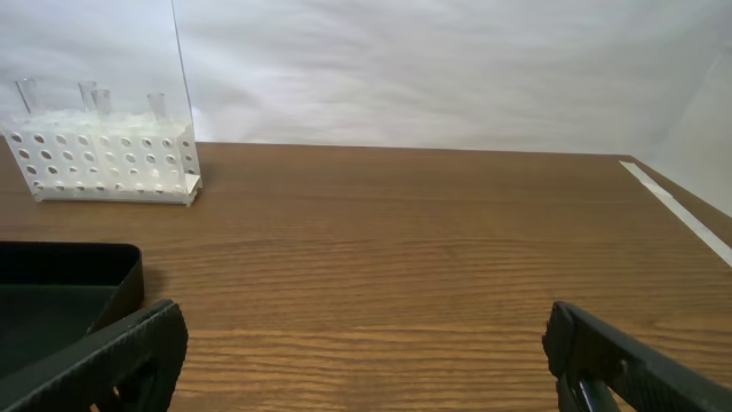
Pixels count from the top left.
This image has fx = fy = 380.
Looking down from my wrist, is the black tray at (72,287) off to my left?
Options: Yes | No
Yes
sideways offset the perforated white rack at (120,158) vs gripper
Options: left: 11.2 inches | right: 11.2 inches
left: 11.2 inches
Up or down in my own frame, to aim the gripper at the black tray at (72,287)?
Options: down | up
down
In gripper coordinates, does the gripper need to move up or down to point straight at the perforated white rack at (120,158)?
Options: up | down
down
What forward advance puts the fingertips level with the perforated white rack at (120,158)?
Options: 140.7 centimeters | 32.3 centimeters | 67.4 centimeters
32.3 centimeters
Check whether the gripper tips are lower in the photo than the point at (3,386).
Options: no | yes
no
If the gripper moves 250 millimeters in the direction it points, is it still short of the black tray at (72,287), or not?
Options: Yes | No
No
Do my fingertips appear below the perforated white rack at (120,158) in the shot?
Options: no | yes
yes
